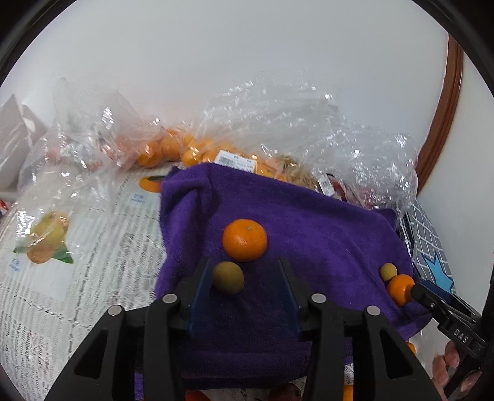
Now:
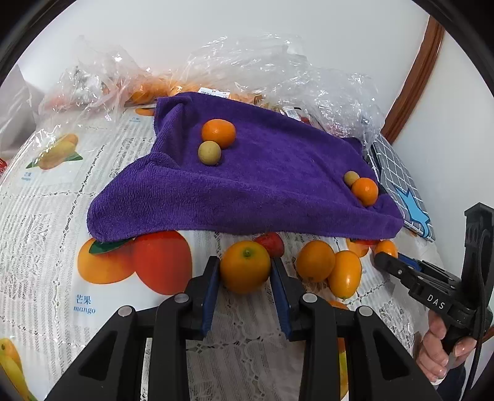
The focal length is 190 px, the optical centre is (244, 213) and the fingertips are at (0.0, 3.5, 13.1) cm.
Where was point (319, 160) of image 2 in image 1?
[356, 250]
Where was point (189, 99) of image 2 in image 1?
[205, 182]
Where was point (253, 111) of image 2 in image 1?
[285, 191]
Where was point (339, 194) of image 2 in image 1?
[374, 296]
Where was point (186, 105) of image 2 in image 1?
[202, 191]
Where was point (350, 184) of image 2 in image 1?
[386, 280]
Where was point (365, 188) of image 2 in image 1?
[402, 291]
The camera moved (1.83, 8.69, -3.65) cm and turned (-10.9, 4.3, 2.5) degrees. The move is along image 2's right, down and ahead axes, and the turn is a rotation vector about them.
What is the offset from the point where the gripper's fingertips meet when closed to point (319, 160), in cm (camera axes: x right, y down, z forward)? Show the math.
Match in image 1: (356, 250)
Lens distortion: too large to triangulate
Depth by eye ≈ 28.0 cm
Right of the camera ≈ 12.2 cm
Down from the camera ≈ -8.6 cm
Offset = (right, down, depth) - fingertips = (12.2, -8.6, 28.0) - (0.0, 3.5, 13.1) = (12.2, -12.1, 14.9) cm
Between the fingers? no
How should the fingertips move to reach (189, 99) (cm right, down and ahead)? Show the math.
Match in image 1: (205, 182)
Lens distortion: too large to triangulate
Depth by eye ≈ 20.8 cm
Right of the camera ≈ -7.2 cm
Down from the camera ≈ -15.0 cm
Offset = (right, down, depth) - fingertips = (-7.2, -15.0, 20.8) - (0.0, 3.5, 13.1) = (-7.2, -18.5, 7.7) cm
Between the fingers? no
